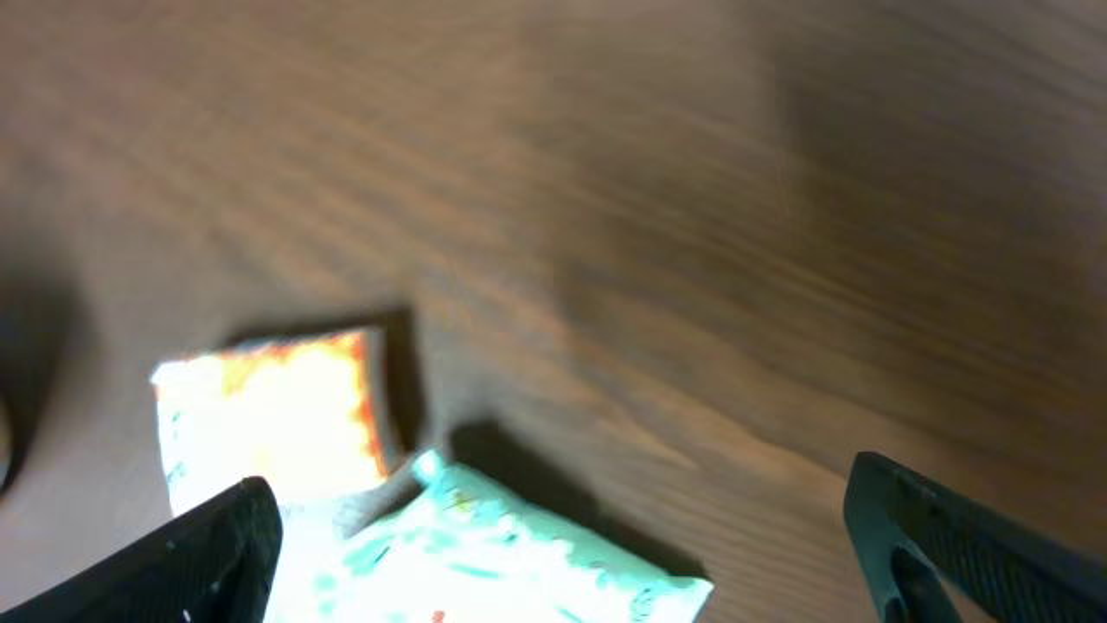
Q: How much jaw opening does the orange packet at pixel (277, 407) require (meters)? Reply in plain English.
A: To fit around the orange packet at pixel (277, 407), the fingers should spread 0.072 m.
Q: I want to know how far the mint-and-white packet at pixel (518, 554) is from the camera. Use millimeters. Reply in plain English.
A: The distance between the lens and the mint-and-white packet at pixel (518, 554) is 186 mm.
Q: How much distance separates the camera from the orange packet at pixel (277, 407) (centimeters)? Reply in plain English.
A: The camera is separated from the orange packet at pixel (277, 407) by 18.2 cm.
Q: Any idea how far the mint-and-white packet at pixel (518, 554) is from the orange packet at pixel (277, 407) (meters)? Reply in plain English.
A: The distance separating the mint-and-white packet at pixel (518, 554) and the orange packet at pixel (277, 407) is roughly 0.092 m.
